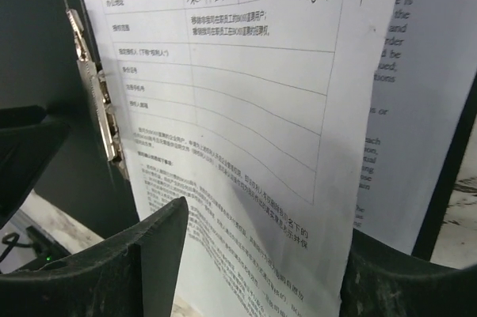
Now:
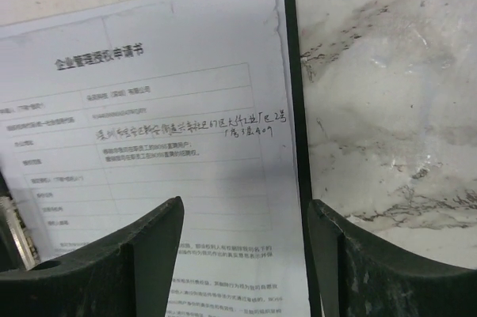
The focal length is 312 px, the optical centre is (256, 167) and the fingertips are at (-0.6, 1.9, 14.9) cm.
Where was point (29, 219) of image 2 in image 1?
[114, 95]
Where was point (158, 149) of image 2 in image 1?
[239, 22]
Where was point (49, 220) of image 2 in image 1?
[131, 99]
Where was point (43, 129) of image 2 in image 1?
out of view
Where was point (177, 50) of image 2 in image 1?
out of view
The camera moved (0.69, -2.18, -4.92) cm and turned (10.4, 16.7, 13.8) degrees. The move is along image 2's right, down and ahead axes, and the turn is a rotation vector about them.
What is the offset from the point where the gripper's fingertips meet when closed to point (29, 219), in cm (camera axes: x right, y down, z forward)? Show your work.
Same point in image 1: (114, 95)
Lens distortion: small
With the camera's turn undone = (114, 95) rotated by (-10.4, -16.7, -13.8) degrees = (-22, 199)
Parallax in x = -22 - 29 = -51 px
Pixels from centre = -22 - 256 = -278 px
Depth = (focal length · move right - pixels from centre · move ahead) / parallax = (312 · 0.69 - (-278) · (-4.92)) / (-51) = (215.28 - 1367.76) / (-51) = -1152.48 / (-51) = 22.6 cm
Right of the camera ≈ -16.7 cm
Down from the camera ≈ 3.9 cm
Offset = (right, down, depth) - fingertips = (-16.7, 3.9, 22.6) - (-0.6, 1.9, 14.9) = (-16.1, 2.0, 7.7) cm
Between the fingers? no
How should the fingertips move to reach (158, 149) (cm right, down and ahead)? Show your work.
Same point in image 1: (239, 22)
Lens distortion: small
With the camera's turn undone = (239, 22) rotated by (-10.4, -16.7, -13.8) degrees = (120, 97)
Parallax in y = 97 - 149 = -52 px
Pixels from centre = 97 - 167 = -70 px
Depth = (focal length · move down - pixels from centre · move ahead) / parallax = (312 · (-2.18) - (-70) · (-4.92)) / (-52) = (-680.16 - 344.4) / (-52) = -1024.56 / (-52) = 19.7 cm
Right of the camera = (x - centre x) · depth / focal length = (158 - 256) · 19.7 / 312 = -6.2 cm
Down from the camera = (y - centre y) · depth / focal length = (149 - 167) · 19.7 / 312 = -1.1 cm
Offset = (right, down, depth) - fingertips = (-6.2, -1.1, 19.7) - (-0.6, 1.9, 14.9) = (-5.6, -3.0, 4.8) cm
Between the fingers? no
